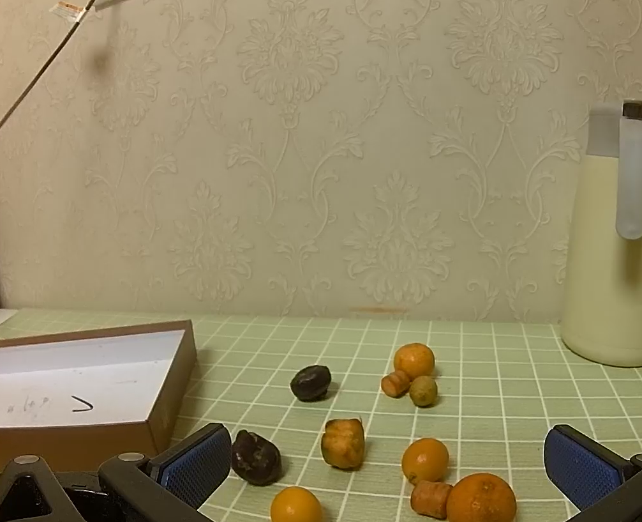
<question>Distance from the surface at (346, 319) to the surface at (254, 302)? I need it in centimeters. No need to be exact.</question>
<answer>14 centimeters</answer>
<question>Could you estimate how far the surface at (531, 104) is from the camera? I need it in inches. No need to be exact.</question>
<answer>20 inches</answer>
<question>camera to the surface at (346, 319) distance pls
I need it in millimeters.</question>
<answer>598 millimeters</answer>
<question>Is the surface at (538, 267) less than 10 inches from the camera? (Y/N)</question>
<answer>N</answer>
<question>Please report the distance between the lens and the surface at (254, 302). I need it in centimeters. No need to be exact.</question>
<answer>66 centimeters</answer>
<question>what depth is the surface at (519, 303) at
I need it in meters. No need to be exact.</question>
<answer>0.56 meters</answer>
